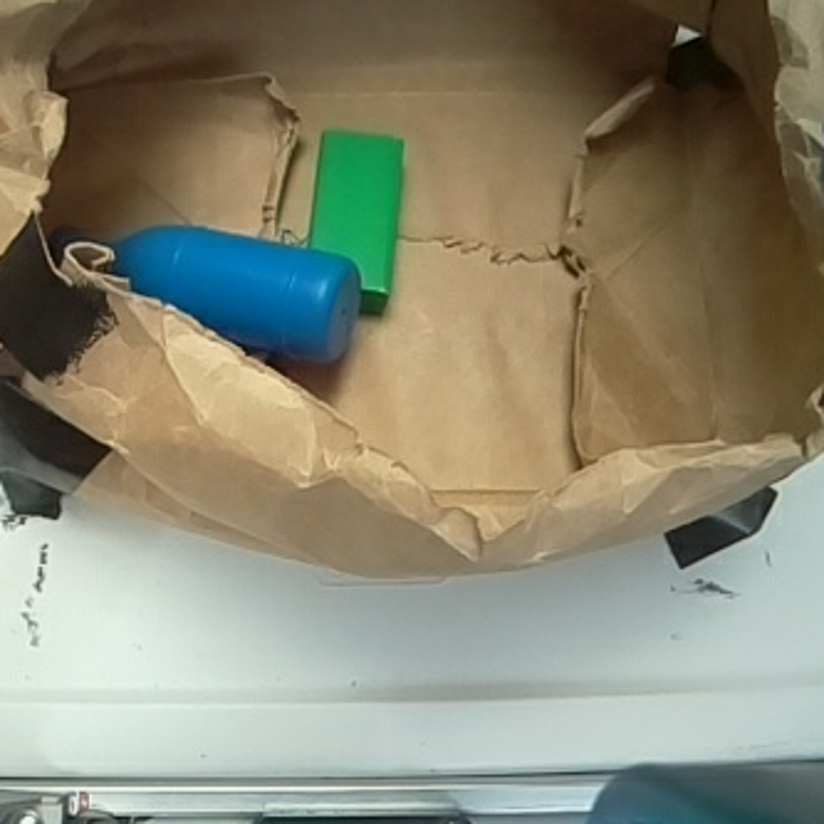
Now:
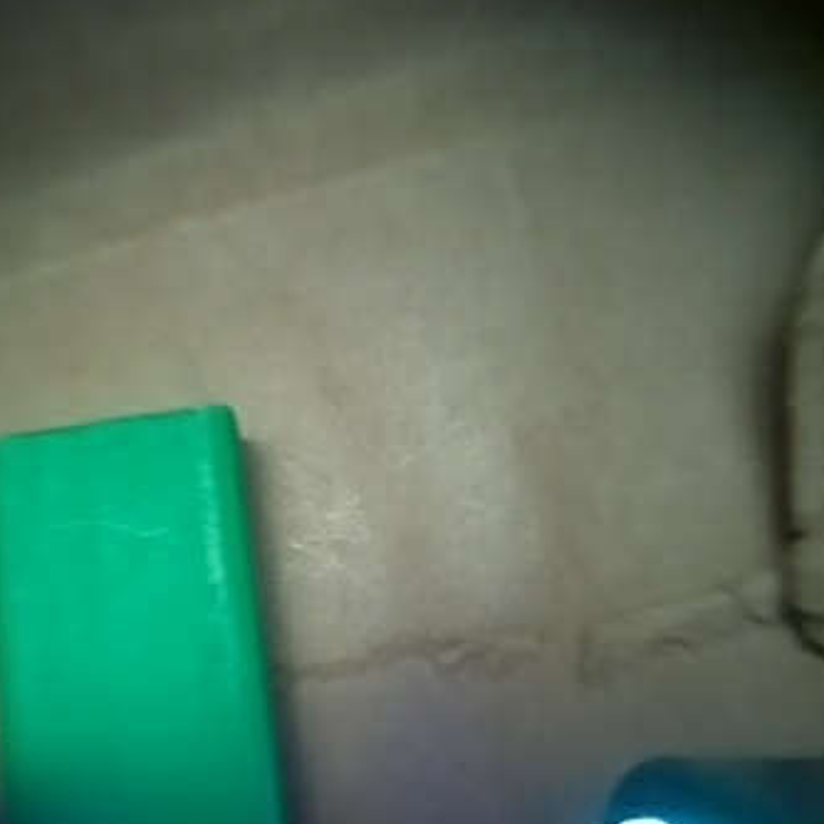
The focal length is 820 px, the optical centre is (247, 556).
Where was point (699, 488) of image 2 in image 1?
[543, 214]
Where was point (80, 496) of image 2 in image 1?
[353, 149]
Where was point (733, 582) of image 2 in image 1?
[546, 243]
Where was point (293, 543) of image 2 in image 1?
[409, 197]
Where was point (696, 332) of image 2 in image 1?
[555, 167]
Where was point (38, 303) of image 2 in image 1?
[339, 103]
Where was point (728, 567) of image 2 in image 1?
[546, 238]
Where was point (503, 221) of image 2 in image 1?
[501, 118]
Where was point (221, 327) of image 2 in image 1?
[399, 127]
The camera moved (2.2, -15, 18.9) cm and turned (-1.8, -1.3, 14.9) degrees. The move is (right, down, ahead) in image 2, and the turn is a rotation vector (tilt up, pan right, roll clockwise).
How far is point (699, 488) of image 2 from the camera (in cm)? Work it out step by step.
Match in image 1: (543, 214)
Lens distortion: too large to triangulate
Depth by eye ≈ 9.8 cm
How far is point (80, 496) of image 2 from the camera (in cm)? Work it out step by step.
Match in image 1: (353, 149)
Lens distortion: small
Corrected for the turn = (353, 149) rotated by (1.8, 1.3, -14.9) degrees = (260, 100)
Disparity in y = 100 − 496 = -396 px
Pixels from centre = 100 − 556 = -456 px
Depth = (focal length × move down − pixels from centre × move ahead) / disparity = (820 × (-15) − (-456) × 18.9) / (-396) = (-12300 − (-8618.4)) / (-396) = -3681.6 / (-396) = 9.3 cm
